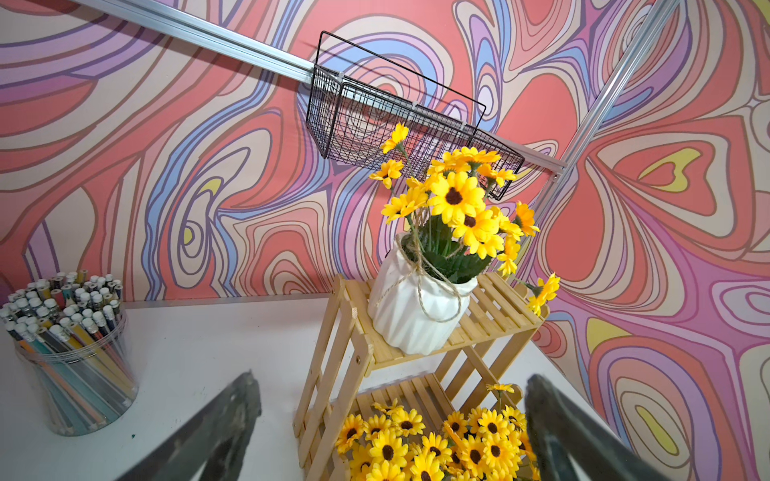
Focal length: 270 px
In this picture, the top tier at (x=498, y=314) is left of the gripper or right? right
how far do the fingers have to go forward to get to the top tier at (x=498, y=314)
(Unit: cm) 21.3 centimeters
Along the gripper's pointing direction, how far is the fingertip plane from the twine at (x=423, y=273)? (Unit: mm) 121 millimeters
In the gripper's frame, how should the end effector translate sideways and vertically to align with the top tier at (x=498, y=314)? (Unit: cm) 14.9 centimeters to the right, 16.0 centimeters down
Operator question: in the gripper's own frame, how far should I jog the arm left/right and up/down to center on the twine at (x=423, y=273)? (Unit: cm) 3.0 centimeters to the right, 3.6 centimeters down
